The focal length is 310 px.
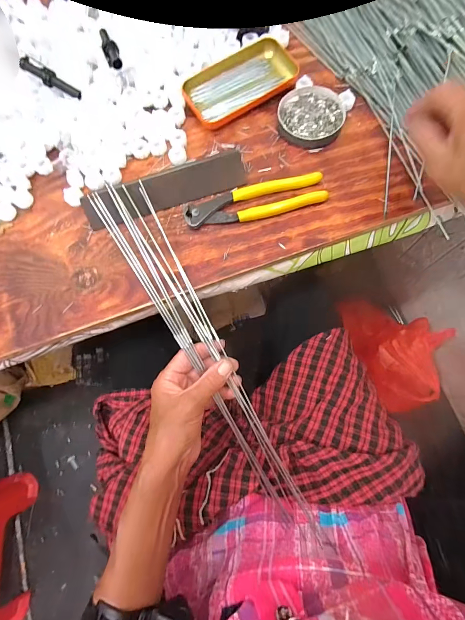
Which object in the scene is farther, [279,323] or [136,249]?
[279,323]

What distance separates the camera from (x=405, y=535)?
14.22 inches

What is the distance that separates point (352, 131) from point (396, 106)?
59 millimetres

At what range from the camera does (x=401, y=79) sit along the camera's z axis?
38.2 cm

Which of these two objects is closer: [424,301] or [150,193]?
[150,193]

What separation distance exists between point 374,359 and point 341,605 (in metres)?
0.62

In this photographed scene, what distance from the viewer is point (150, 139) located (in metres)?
0.39

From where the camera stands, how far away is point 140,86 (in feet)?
1.34

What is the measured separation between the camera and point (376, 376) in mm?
796

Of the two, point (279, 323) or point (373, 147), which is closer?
point (373, 147)

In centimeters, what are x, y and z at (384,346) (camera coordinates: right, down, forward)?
(39.3, 9.4, 79.2)

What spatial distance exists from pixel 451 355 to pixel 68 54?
1.12 m

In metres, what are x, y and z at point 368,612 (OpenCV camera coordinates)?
(0.117, 0.260, 0.262)

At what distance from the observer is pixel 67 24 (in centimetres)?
44.4

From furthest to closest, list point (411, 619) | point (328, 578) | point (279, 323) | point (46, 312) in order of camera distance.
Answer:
1. point (279, 323)
2. point (46, 312)
3. point (328, 578)
4. point (411, 619)

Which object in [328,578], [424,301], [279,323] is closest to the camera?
[328,578]

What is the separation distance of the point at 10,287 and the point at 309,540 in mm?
452

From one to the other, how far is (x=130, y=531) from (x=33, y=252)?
32.7 centimetres

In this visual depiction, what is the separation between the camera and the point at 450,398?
0.97m

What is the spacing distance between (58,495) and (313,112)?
4.004ft

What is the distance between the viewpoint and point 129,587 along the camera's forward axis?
277mm

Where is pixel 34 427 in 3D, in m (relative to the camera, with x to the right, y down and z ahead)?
(-0.676, 0.401, 1.043)

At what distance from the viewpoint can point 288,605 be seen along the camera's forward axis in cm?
27.1
